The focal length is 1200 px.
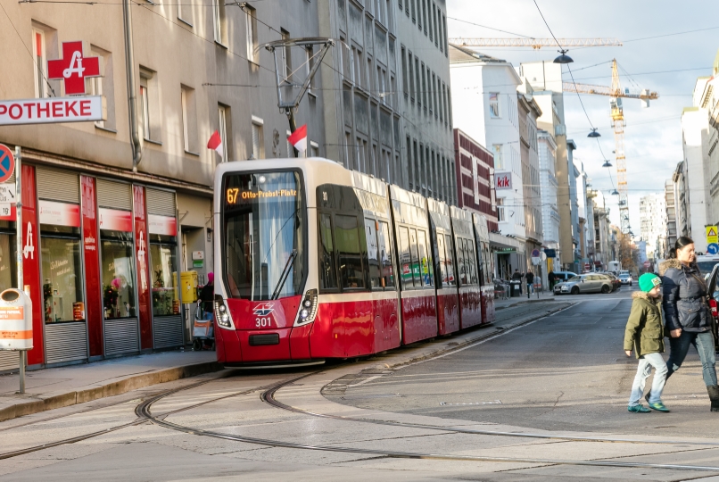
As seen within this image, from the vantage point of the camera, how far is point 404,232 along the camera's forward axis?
23969 mm

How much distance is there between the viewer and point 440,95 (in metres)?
65.8

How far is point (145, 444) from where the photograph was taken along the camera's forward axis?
1081 centimetres

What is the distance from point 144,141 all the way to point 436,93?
4058 centimetres

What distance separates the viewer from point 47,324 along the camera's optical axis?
20656mm

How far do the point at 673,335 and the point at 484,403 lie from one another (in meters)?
2.37

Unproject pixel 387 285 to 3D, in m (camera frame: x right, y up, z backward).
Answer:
(0.51, -0.80, -21.70)

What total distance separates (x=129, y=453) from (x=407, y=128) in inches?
1805

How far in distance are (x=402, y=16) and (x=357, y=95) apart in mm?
12660

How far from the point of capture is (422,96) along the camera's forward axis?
59.8m

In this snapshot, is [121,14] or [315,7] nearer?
[121,14]

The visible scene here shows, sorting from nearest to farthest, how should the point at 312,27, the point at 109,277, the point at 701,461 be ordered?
the point at 701,461 → the point at 109,277 → the point at 312,27

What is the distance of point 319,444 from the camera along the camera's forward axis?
1034cm

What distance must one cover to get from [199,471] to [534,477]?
248cm

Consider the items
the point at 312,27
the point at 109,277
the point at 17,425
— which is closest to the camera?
the point at 17,425

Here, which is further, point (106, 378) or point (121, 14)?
point (121, 14)

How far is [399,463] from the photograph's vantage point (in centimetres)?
912

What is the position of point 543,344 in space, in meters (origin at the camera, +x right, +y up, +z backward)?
(3.73, -2.09, -24.28)

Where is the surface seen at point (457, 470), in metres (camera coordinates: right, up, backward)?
(0.71, -1.66, -8.68)

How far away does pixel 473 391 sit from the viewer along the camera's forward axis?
49.0 ft

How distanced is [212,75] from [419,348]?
927cm

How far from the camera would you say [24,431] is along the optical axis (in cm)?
1246

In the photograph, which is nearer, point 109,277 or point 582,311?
point 109,277
